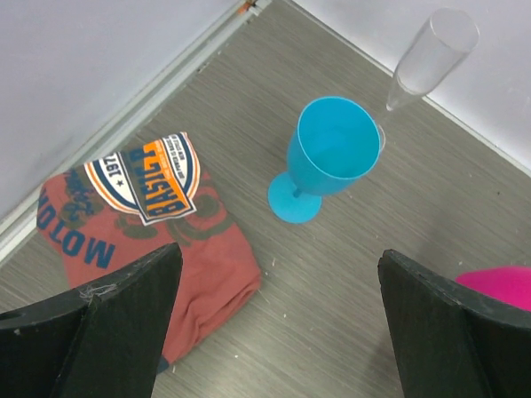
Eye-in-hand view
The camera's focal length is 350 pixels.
**How much distance separates the camera from the blue goblet located at (336, 146)? Roughly is fine. Use a full sentence.**
The blue goblet located at (336, 146) appears at a camera distance of 15 inches.

**How far do the fingertips need to slide left or right to match up with the blue goblet located at (336, 146)? Roughly is fine. Use a full sentence.**
Relative to the jaws, the side-to-side position of the blue goblet located at (336, 146) is 2 inches to the right.

